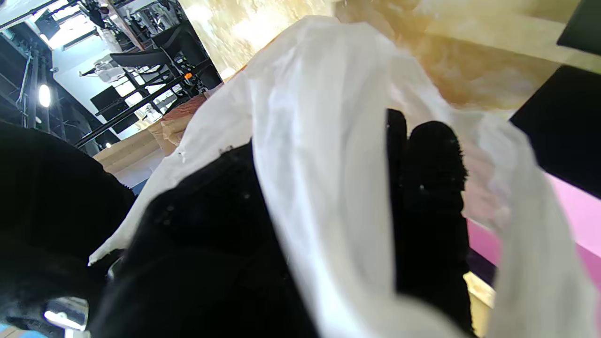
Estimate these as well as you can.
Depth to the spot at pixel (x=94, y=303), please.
About 10.0cm from the camera.
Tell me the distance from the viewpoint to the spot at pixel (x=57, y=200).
Roughly 12.9cm from the viewpoint.
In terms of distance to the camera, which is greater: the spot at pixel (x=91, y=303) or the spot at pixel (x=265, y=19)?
The spot at pixel (x=265, y=19) is further away.
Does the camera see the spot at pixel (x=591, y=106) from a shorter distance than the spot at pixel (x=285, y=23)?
Yep
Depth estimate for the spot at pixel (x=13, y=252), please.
Looks like 9.7cm.
